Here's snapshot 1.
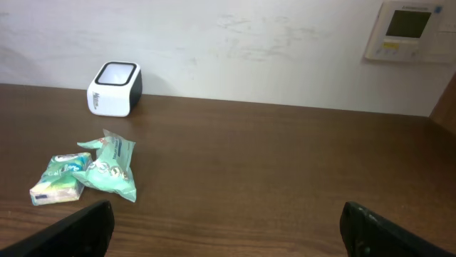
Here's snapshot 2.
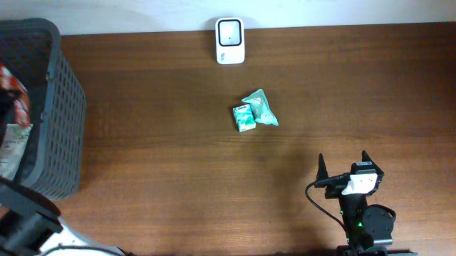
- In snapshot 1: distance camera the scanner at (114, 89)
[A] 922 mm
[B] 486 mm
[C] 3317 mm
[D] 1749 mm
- B
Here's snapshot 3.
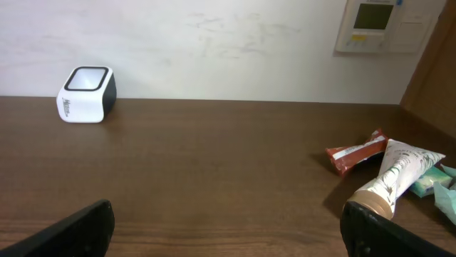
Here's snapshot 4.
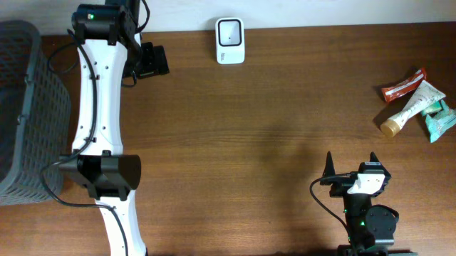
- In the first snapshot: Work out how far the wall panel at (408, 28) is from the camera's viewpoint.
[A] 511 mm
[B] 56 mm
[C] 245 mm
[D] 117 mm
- A
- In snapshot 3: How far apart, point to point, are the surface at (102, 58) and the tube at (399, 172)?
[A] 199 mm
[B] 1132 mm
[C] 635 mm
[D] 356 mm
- C
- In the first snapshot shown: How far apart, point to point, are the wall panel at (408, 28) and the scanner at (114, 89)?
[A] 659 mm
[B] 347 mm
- A
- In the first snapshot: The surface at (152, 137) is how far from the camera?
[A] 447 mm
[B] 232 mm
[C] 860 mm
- A
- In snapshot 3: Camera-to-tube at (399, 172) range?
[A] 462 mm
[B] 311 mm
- B
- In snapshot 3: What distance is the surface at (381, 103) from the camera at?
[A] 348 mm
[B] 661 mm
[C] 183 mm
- B
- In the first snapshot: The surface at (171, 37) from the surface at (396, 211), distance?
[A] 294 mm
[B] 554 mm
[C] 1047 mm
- B
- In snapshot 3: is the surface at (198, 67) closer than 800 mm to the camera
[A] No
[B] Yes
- B
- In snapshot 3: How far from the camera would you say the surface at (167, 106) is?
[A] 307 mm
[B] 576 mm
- B
